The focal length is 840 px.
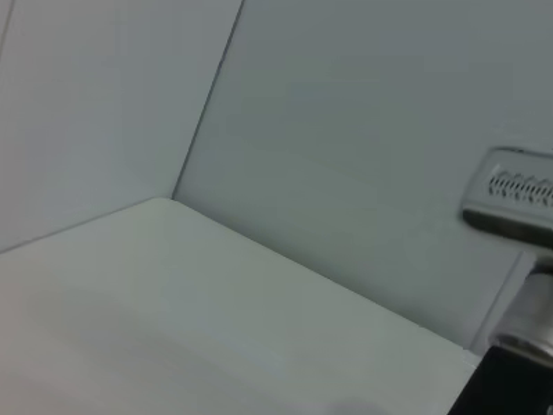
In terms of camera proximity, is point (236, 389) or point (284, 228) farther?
point (284, 228)

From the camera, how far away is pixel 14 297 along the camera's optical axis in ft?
2.23

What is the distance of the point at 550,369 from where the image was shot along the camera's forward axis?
0.44m

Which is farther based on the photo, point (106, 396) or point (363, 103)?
point (363, 103)

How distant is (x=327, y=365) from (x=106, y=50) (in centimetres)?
34.9

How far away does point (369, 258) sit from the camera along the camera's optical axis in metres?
0.98

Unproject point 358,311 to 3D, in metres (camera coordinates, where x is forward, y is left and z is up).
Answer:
(0.939, -0.091, -0.116)

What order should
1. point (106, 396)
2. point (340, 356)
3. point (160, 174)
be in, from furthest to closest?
1. point (160, 174)
2. point (340, 356)
3. point (106, 396)

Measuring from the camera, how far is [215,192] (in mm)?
1023

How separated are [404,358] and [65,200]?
37.7 cm

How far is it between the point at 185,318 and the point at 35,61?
0.859 feet

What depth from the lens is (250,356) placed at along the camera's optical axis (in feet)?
2.45

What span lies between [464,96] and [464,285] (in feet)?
0.70

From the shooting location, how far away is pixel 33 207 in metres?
0.74

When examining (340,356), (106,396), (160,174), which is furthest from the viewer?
(160,174)

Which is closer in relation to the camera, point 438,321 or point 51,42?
point 51,42

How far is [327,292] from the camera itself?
0.95m

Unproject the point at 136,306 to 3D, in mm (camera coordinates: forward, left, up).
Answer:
(748, 124, -87)

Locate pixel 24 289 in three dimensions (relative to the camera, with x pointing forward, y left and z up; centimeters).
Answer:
(69.5, 20.7, -6.7)

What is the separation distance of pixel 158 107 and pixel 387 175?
268mm

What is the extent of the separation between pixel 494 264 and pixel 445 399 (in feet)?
0.60

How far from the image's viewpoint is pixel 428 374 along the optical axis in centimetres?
86.4

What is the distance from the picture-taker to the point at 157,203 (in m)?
0.99
